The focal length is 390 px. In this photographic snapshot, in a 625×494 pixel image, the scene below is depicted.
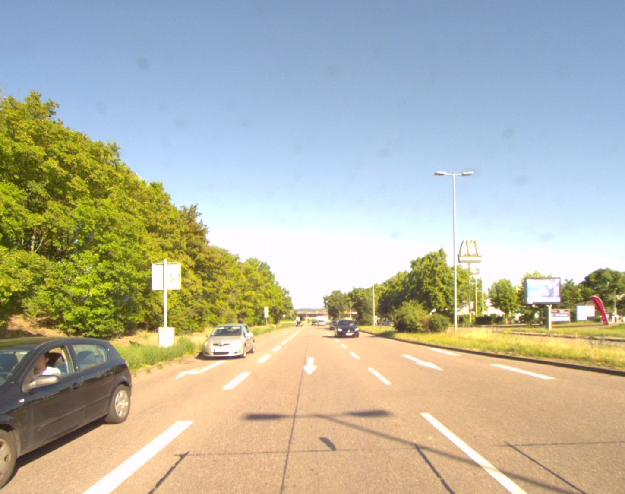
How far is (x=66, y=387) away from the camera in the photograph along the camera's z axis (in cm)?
480

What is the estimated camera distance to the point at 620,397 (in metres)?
7.34

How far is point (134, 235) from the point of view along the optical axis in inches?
780

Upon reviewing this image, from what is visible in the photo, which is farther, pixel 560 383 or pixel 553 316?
pixel 553 316

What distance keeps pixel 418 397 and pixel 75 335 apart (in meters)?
17.9

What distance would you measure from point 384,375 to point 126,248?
1568 cm

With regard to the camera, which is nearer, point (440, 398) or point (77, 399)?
point (77, 399)

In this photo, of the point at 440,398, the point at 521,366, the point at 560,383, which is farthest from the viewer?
the point at 521,366

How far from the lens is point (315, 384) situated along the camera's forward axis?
32.1 ft

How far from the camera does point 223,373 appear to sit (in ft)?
40.3

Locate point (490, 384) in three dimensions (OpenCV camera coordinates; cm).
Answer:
(427, 326, 903)

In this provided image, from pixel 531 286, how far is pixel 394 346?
93.9ft

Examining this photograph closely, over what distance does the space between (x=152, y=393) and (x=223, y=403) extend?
98.9 inches

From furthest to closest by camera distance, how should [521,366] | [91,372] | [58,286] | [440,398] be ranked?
[58,286] > [521,366] > [440,398] > [91,372]

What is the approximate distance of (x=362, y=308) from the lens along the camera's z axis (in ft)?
200

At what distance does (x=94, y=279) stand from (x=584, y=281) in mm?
60374

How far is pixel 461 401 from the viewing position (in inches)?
289

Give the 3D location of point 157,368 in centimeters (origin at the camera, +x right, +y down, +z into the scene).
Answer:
(-540, 418, 1305)

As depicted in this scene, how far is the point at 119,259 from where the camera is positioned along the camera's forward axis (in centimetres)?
1911

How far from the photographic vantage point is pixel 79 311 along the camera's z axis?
17.5 metres

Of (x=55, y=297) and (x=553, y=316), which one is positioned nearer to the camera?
(x=55, y=297)

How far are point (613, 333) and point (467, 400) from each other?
33079mm

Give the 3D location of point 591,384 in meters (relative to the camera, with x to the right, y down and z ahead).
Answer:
(6.48, 3.16, 8.75)
